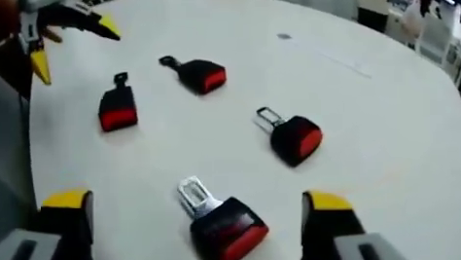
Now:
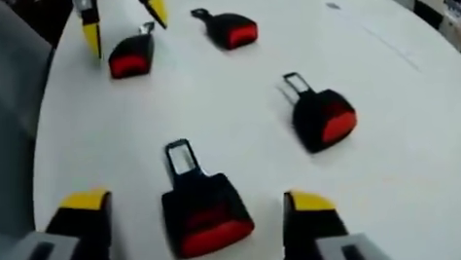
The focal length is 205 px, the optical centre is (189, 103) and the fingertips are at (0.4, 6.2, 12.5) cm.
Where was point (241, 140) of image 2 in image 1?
[235, 170]
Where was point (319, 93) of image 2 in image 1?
[288, 121]
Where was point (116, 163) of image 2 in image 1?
[131, 208]
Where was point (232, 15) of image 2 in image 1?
[201, 61]
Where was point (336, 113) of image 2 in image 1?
[306, 133]
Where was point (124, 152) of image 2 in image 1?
[135, 197]
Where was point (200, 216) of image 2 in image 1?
[227, 232]
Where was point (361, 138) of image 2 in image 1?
[329, 152]
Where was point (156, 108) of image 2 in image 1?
[152, 155]
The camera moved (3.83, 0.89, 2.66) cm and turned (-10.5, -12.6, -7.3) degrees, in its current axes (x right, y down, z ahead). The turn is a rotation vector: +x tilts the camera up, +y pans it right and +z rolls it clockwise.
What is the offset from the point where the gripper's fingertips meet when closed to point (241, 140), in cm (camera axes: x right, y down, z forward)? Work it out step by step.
Match in image 1: (235, 170)
Lens distortion: small
With the camera's turn undone = (235, 170) rotated by (10.5, 12.6, 7.3) degrees = (275, 142)
Disparity in x = 275 − 241 = 34 px
Pixels from centre = 275 − 189 = 86 px
Depth = (focal length × move right − pixels from centre × move ahead) / disparity = (205 × 3.83 − 86 × 2.66) / 34 = (785.15 − 228.76) / 34 = 556.39 / 34 = 16.4 cm
Right of the camera ≈ 4.3 cm
Down from the camera ≈ 3.1 cm
Offset = (right, down, depth) − fingertips = (4.3, 3.1, 16.4) − (0.4, 6.2, 12.5) = (3.9, -3.1, 3.9) cm
Is that point where the fingertips would close? no
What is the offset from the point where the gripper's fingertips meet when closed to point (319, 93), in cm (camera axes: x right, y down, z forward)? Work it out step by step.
Match in image 1: (288, 121)
Lens distortion: too large to triangulate
Estimated depth ≈ 15.4 cm
Right of the camera ≈ 11.4 cm
Down from the camera ≈ -0.9 cm
Offset = (right, down, depth) − fingertips = (11.4, -0.9, 15.4) − (0.4, 6.2, 12.5) = (11.0, -7.1, 2.9) cm
Is that point where the fingertips would close? no
